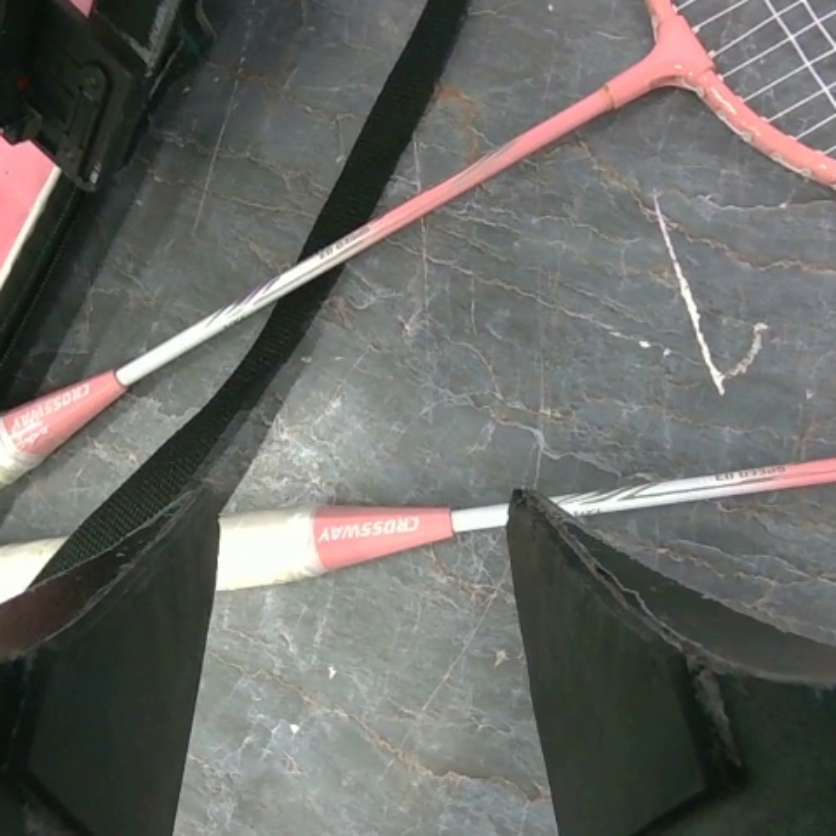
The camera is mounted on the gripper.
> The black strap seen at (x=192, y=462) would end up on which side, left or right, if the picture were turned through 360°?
left
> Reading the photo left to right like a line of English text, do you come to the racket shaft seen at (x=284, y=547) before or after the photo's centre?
before
